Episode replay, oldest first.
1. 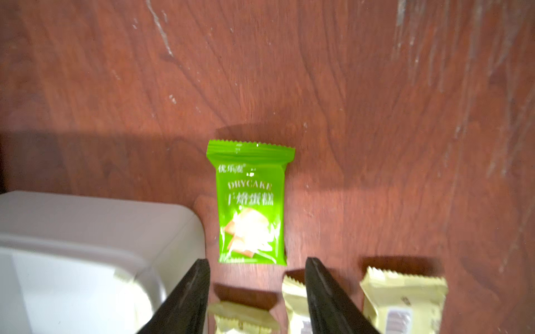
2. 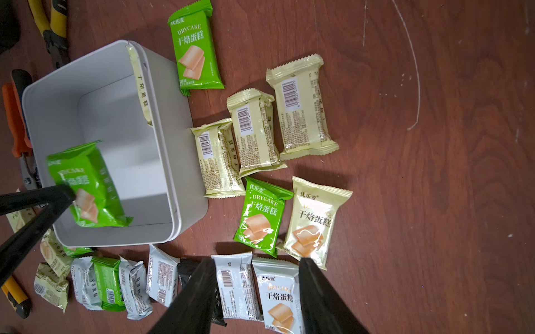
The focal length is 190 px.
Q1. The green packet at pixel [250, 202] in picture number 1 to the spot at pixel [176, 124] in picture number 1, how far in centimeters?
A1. 7.1 cm

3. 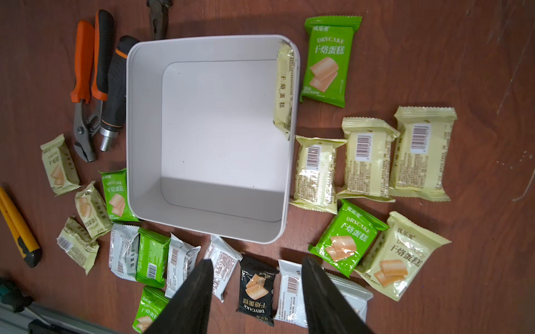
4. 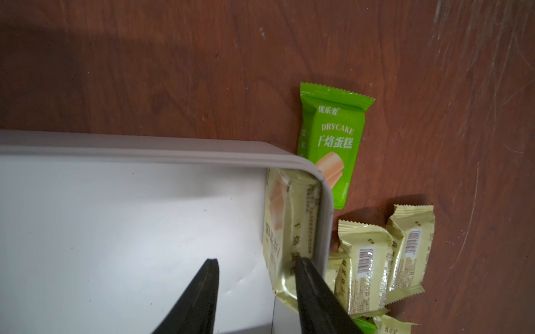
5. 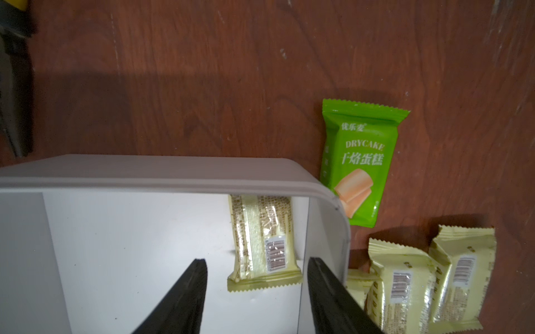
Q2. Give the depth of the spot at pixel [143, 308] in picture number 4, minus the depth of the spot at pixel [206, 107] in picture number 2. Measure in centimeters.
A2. -8.3 cm

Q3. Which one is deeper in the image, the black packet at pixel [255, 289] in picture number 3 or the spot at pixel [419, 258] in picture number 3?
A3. the black packet at pixel [255, 289] in picture number 3

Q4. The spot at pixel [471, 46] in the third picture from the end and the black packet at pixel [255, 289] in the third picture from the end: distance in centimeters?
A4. 33.1 cm

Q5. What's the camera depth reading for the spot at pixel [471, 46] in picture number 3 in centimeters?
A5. 18.1 cm

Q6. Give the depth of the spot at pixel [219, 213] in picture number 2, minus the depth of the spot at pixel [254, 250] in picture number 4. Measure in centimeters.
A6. 7.9 cm

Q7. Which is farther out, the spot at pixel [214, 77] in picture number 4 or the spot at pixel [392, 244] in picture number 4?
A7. the spot at pixel [392, 244] in picture number 4

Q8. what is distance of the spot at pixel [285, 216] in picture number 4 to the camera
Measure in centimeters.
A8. 9.5 cm

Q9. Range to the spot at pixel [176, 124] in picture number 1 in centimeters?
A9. 12.9 cm

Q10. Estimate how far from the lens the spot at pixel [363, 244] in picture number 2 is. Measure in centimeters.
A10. 18.7 cm

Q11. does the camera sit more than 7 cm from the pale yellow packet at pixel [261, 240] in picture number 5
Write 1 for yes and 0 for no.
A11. 1

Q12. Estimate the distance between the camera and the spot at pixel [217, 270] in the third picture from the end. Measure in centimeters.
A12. 25.1 cm

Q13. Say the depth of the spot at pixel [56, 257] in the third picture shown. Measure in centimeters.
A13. 34.3 cm

